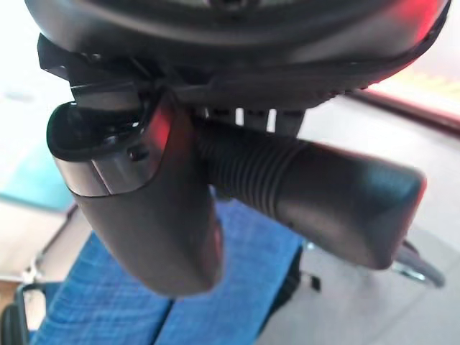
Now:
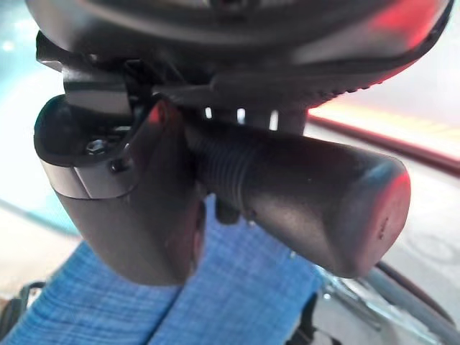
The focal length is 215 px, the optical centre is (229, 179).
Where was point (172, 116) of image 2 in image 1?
moved
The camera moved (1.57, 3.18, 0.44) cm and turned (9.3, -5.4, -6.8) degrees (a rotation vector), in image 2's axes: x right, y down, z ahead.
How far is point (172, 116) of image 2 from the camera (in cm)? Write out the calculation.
Match in image 1: it moved, so can't triangulate
Depth ≈ 7.1 cm
